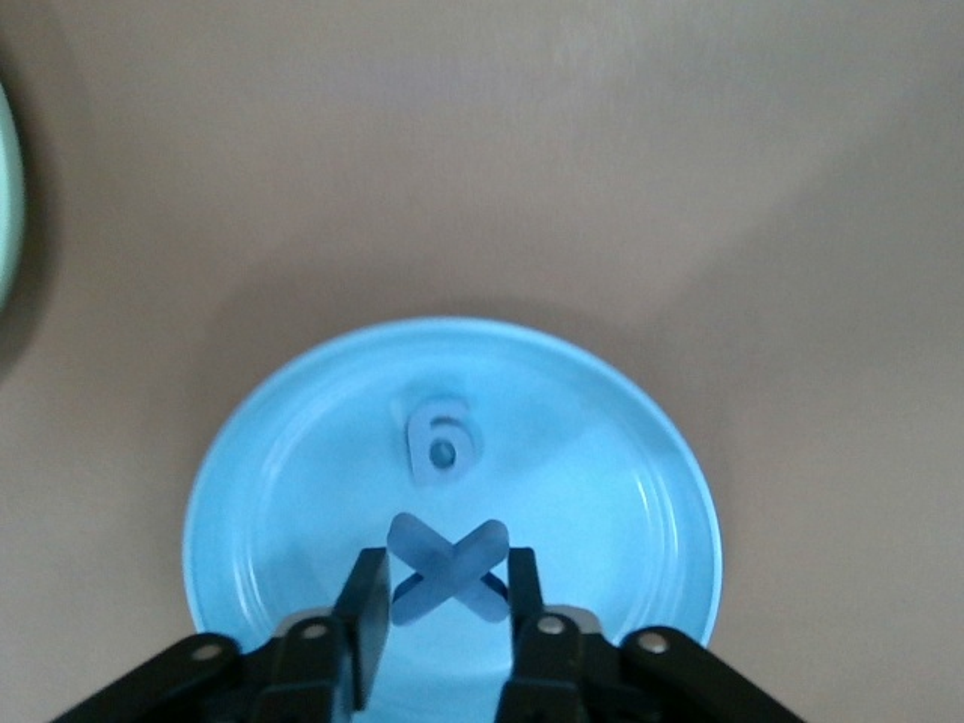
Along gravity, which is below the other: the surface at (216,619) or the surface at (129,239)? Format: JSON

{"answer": "surface at (129,239)"}

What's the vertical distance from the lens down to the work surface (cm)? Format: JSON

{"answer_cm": 22.1}

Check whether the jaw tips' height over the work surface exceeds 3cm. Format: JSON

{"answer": true}

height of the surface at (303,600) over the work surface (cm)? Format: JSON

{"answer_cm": 1.5}

